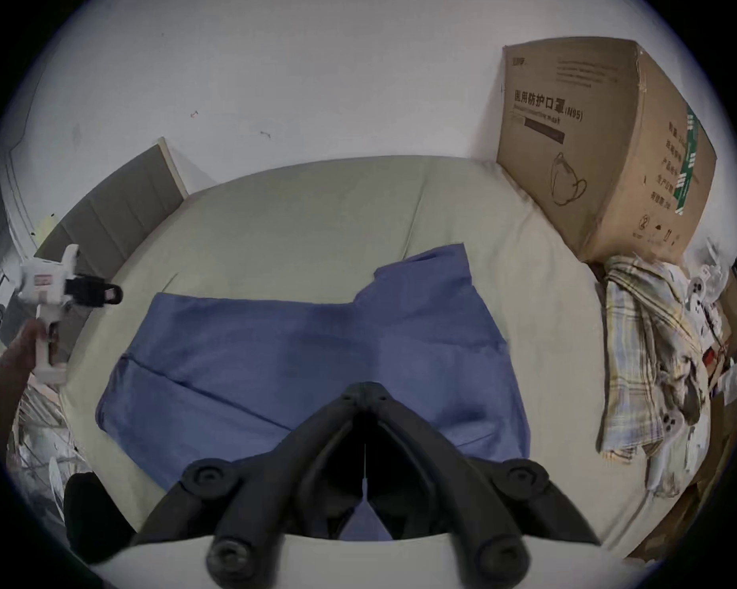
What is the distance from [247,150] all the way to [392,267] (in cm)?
90.8

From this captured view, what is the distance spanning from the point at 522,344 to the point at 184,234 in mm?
884

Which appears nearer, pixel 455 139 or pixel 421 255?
pixel 421 255

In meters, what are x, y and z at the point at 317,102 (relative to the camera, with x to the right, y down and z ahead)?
(-0.182, -0.699, 0.613)

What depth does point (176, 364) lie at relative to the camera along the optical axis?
26.0cm

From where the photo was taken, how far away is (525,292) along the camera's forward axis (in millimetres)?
297

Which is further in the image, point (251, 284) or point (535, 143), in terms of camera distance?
point (535, 143)

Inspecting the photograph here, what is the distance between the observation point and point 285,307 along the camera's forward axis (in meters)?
0.316

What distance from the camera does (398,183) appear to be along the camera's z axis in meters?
0.560

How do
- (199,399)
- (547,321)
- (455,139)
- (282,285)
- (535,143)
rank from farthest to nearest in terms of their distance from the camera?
(455,139), (535,143), (282,285), (547,321), (199,399)

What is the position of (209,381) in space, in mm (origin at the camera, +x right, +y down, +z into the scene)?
(-221, 122, 249)

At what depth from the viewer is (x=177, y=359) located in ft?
0.874

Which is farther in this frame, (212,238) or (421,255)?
(212,238)

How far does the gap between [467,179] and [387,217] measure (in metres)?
0.329

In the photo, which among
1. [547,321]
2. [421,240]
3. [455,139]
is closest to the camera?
[547,321]

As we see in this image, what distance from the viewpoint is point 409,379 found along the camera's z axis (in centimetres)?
23.4

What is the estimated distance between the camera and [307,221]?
18.55 inches

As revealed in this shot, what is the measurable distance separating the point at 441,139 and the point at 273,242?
717 millimetres

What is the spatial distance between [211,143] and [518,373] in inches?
50.61

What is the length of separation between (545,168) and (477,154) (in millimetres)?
370

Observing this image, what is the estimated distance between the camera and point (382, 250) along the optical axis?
1.251 feet

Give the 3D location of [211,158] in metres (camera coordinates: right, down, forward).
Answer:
(-0.742, -0.642, 0.768)

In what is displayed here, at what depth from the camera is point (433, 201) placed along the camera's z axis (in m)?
0.483
